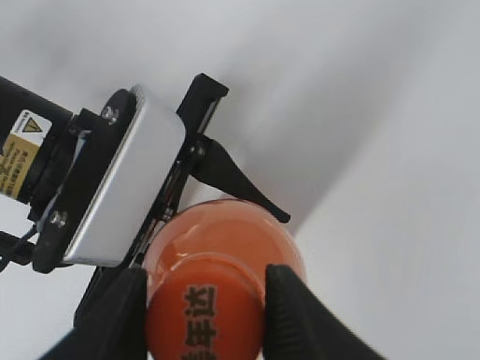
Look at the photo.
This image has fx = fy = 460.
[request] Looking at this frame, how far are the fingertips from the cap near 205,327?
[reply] 0.5 in.
